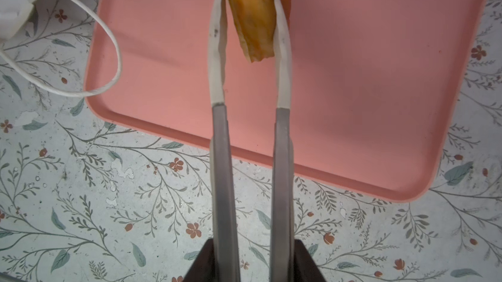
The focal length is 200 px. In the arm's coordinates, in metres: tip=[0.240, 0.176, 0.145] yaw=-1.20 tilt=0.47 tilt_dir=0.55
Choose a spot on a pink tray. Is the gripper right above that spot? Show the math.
Pink tray: pixel (385, 20)
Where the gripper would land: (253, 251)
Offset right in the picture: about 0.128 m
Offset up in the picture: about 0.164 m
Picture right, in the arm's axes = (cos(yaw), sin(yaw)) = (cos(-1.20), sin(-1.20)) = (0.362, -0.932)
Picture up, in the arm's axes = (-sin(yaw), cos(yaw)) = (0.932, 0.362)
Move = offset right * picture right + offset up * picture up = 0.128 * (0.362, -0.932) + 0.164 * (0.932, 0.362) = (0.199, -0.060) m
Goal = tip + move = (0.240, 0.176) + (0.199, -0.060) = (0.439, 0.116) m
Distance to move = sqrt(0.199^2 + (-0.060)^2) = 0.208 m
Lined up (within 0.02 m)? 0.208 >= 0.02, so no
